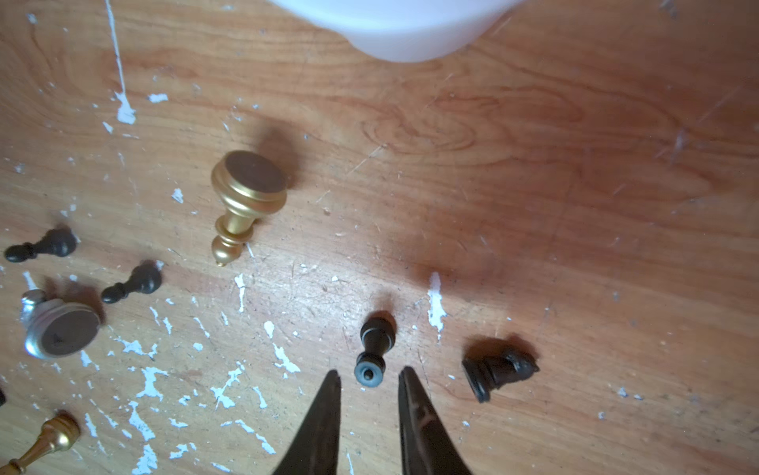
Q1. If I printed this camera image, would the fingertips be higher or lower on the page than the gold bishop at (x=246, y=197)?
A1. The fingertips are lower in the camera image.

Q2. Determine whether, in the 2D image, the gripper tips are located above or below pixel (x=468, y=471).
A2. The gripper tips appear above pixel (x=468, y=471) in the 2D image.

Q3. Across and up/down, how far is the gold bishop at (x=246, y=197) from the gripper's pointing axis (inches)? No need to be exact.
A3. Shift 2 in to the left and 2 in up.

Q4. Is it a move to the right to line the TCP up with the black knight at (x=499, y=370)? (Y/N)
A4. Y

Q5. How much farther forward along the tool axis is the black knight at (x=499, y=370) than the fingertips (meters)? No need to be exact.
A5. Around 0.02 m to go.

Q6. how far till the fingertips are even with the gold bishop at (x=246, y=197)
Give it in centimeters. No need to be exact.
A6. Still 3 cm.

